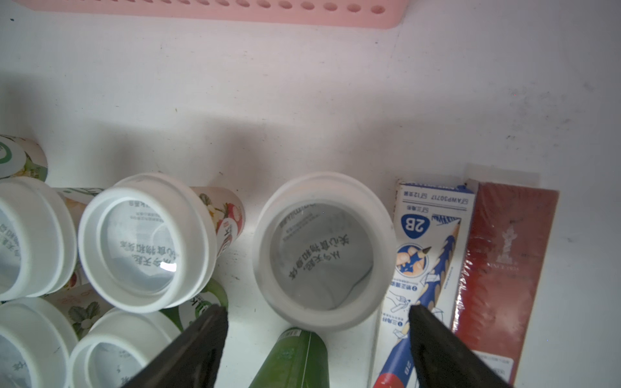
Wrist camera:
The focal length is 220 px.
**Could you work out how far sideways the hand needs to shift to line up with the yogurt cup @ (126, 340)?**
left 10.1 centimetres

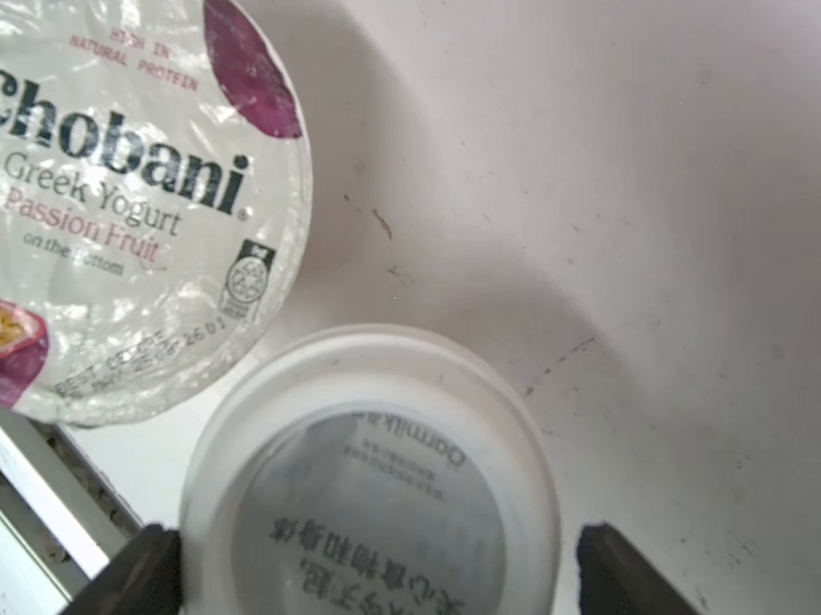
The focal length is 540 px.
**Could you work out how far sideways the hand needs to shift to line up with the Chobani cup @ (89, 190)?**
left 5.9 centimetres

